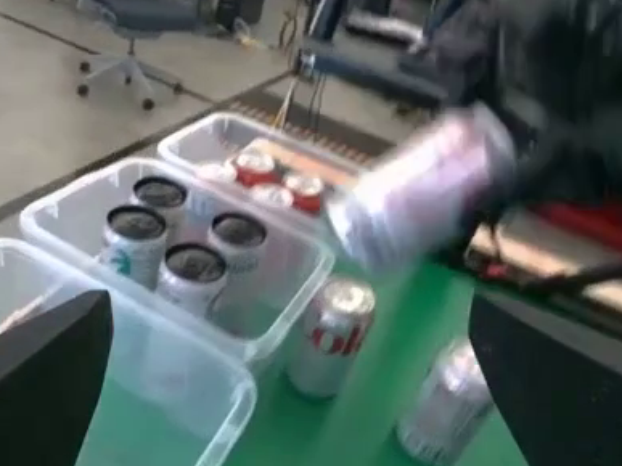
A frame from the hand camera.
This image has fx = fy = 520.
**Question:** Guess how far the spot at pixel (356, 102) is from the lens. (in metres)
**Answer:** 4.08

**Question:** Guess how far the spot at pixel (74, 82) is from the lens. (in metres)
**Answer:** 3.08

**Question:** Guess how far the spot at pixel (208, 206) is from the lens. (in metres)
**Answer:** 0.54

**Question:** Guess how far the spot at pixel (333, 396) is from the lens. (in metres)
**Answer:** 0.57

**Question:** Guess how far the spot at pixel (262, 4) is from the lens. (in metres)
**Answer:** 5.31

